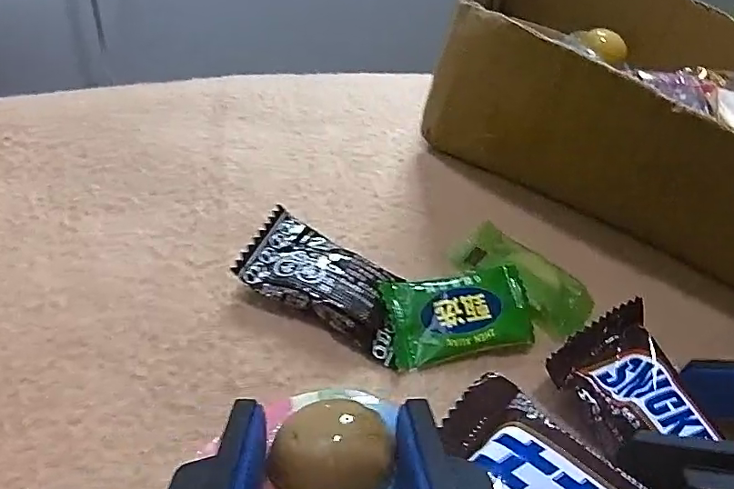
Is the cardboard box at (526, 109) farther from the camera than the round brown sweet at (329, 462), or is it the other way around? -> the cardboard box
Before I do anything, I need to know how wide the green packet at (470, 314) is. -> 2.3 centimetres
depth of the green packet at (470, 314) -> 15.2 centimetres
